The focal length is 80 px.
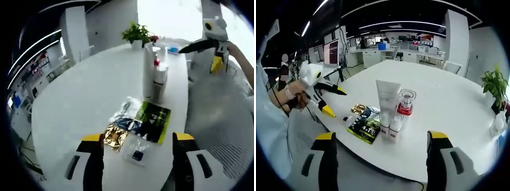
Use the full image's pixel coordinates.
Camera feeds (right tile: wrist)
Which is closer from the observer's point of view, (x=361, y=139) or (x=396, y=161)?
(x=396, y=161)

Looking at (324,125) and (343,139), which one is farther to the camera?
(324,125)

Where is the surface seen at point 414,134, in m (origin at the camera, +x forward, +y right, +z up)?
(0.258, 0.115, -0.138)

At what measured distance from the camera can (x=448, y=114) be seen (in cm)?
30.2

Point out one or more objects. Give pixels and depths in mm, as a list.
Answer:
- red-based jar (406, 101): 183 mm
- white tube (388, 95): 198 mm

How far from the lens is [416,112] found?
1.126ft

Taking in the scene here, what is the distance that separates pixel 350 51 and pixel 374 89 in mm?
3464

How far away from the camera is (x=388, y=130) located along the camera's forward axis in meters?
0.217

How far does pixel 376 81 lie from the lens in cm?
19.8

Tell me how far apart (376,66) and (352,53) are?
297.2 centimetres

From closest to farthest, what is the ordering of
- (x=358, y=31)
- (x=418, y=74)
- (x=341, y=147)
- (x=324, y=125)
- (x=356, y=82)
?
(x=341, y=147) < (x=324, y=125) < (x=356, y=82) < (x=418, y=74) < (x=358, y=31)

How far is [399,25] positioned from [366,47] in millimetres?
2586

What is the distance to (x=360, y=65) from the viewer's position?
364.9cm

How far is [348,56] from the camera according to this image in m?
3.160

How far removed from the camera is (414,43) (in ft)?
12.370

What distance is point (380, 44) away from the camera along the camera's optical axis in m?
2.589

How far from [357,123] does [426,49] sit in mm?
3105

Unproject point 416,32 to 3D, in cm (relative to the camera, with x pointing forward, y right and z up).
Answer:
(390.5, 220.6, 400.7)
